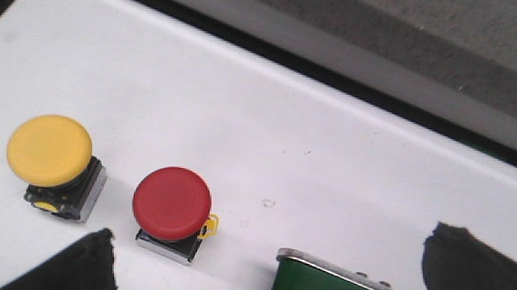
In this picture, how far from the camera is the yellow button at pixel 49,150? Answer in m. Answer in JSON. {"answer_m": 0.217}
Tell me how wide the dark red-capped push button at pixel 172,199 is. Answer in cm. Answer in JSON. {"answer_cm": 3.8}
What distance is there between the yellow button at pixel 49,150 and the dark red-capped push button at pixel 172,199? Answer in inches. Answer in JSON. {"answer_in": 2.5}
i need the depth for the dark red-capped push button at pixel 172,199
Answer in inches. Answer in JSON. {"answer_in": 8.7}
